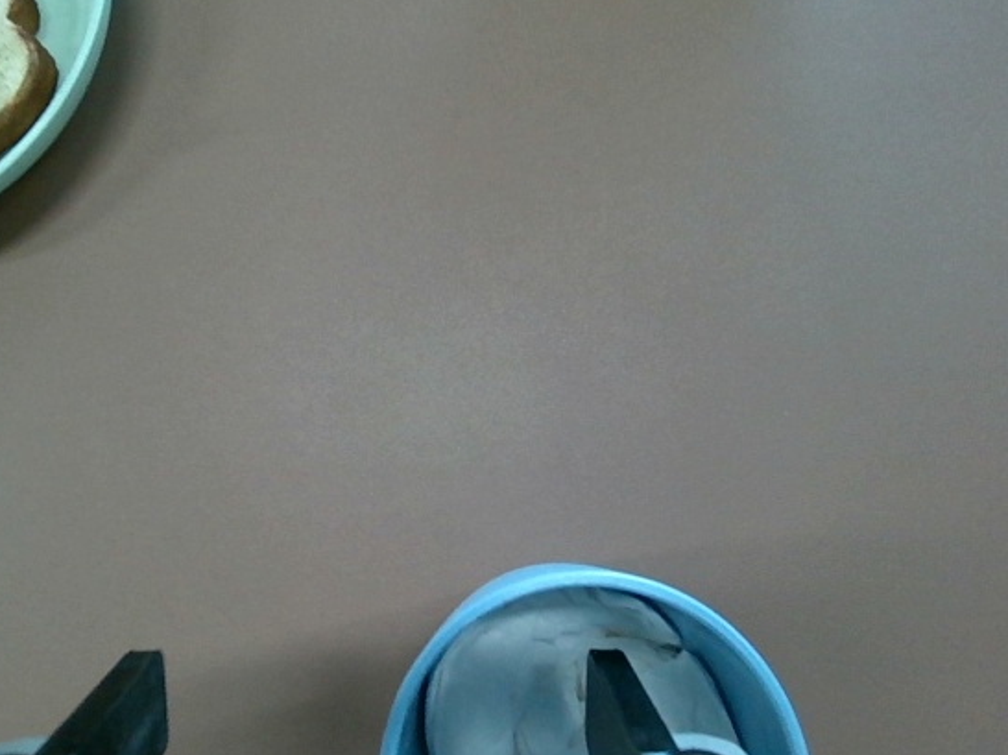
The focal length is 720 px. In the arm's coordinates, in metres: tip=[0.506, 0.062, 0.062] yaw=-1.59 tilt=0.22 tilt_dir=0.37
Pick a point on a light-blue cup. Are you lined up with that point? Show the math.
Light-blue cup: pixel (768, 730)
Where the gripper would land: (410, 611)
Gap right in the image ~ 0.088 m
Gap up in the image ~ -0.015 m
Image right, in the arm's axes = (cos(yaw), sin(yaw)) = (cos(-1.59), sin(-1.59)) = (-0.019, -1.000)
Image up, in the arm's axes = (-sin(yaw), cos(yaw)) = (1.000, -0.019)
Move = gap right * image right + gap up * image up = 0.088 * (-0.019, -1.000) + (-0.015) * (1.000, -0.019) = (-0.017, -0.088) m
Goal = tip + move = (0.506, 0.062) + (-0.017, -0.088) = (0.489, -0.026) m
Distance to move = sqrt((-0.017)**2 + (-0.088)**2) = 0.090 m
Lined up (within 0.02 m)? 0.090 >= 0.02, so no
